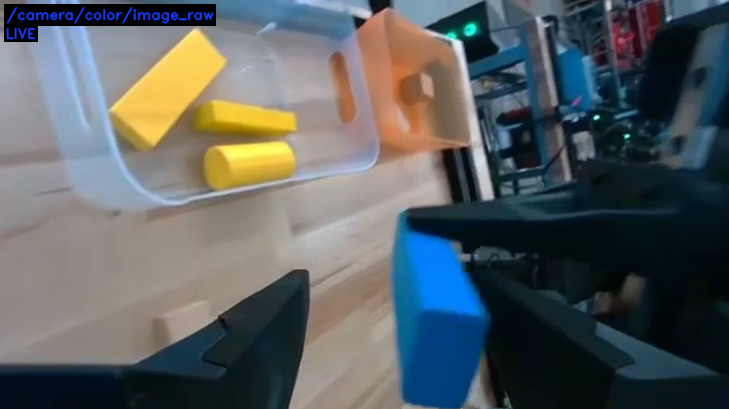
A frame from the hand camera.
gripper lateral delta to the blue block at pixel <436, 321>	Right by 0.4 cm.
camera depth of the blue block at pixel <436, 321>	7.6 cm.
